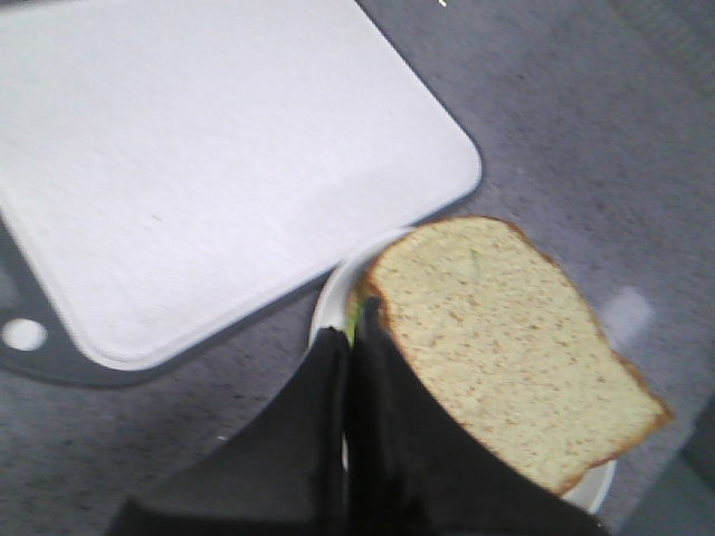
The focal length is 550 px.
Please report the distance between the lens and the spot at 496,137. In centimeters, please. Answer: 44.2
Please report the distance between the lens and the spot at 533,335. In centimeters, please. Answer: 27.8
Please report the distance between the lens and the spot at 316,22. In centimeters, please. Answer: 43.1
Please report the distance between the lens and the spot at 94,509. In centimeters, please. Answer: 24.5
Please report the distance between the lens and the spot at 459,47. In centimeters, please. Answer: 48.5
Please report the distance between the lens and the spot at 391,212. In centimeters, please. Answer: 36.5
